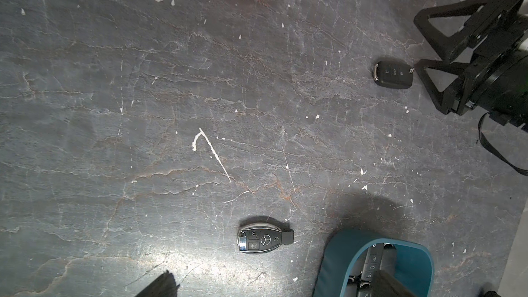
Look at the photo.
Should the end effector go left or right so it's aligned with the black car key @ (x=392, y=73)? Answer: For the black car key @ (x=392, y=73), it's right.
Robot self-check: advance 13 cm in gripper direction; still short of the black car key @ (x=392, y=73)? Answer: Yes.
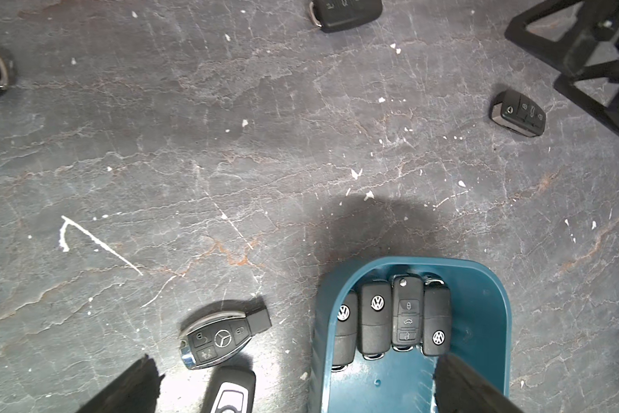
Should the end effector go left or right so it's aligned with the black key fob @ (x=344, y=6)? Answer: For the black key fob @ (x=344, y=6), it's right.
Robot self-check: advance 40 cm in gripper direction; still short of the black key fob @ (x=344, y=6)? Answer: No.
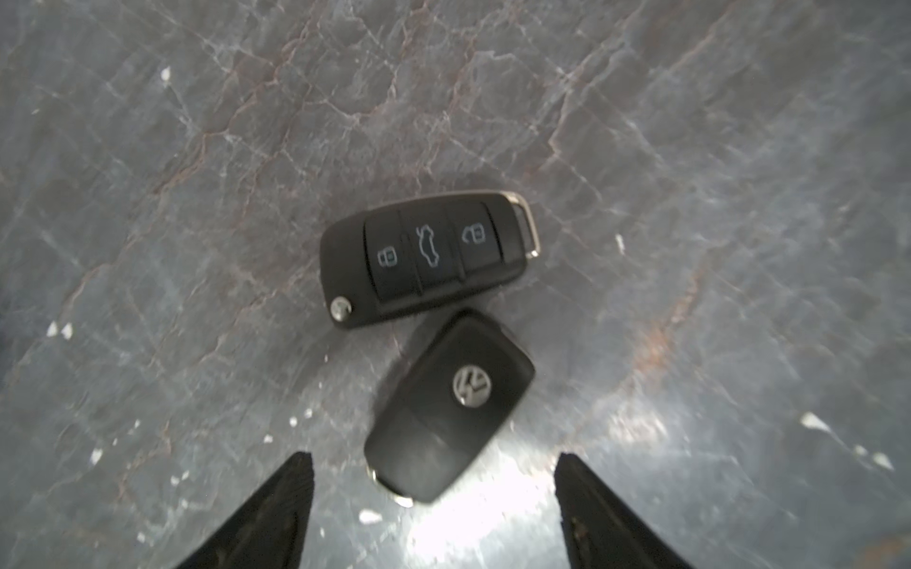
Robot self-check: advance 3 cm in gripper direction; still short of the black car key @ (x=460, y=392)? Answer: No.
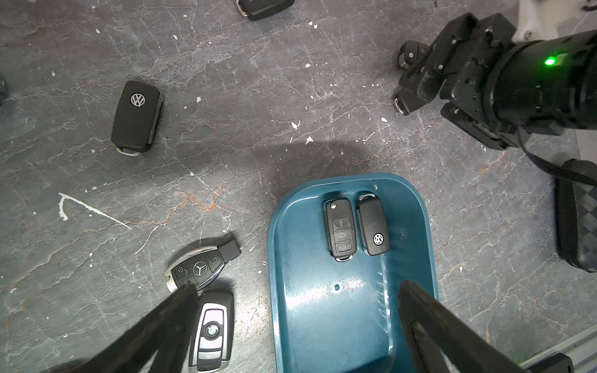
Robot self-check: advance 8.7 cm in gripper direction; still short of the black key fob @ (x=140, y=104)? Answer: Yes.
